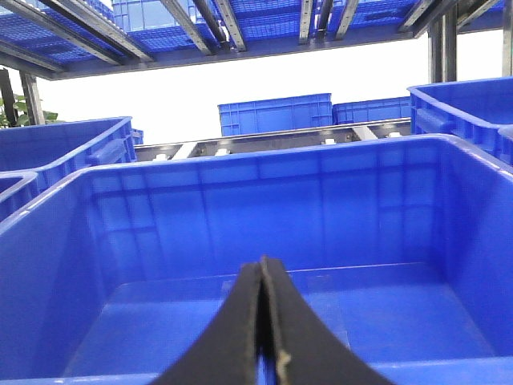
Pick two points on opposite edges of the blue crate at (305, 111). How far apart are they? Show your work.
Actual size ~ 41.6 cm
Edge pixels: (220, 120), (331, 109)
Apparent size = sqrt((331 - 220)**2 + (120 - 109)**2) = 112 px
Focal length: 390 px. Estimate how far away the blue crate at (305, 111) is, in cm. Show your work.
Depth = focal length * actual size / apparent size = 390 * 41.6 / 112 = 144.9 cm
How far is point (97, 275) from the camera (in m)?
0.470
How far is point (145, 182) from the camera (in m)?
0.462
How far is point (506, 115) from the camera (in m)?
0.740
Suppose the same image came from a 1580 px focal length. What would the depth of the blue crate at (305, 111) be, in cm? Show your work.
Depth = focal length * actual size / apparent size = 1580 * 41.6 / 112 = 586.9 cm
